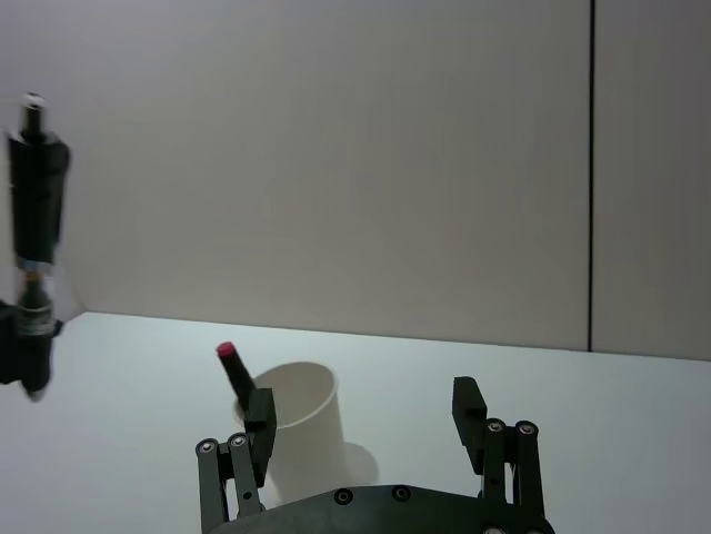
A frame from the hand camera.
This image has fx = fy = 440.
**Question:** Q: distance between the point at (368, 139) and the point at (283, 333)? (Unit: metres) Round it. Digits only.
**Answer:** 0.33

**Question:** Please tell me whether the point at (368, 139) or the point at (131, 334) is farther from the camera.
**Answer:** point at (131, 334)

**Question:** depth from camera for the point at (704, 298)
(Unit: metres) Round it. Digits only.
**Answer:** 0.44

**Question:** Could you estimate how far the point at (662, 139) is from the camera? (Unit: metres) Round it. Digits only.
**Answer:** 0.39

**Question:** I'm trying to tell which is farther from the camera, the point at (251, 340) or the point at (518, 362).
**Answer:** point at (251, 340)

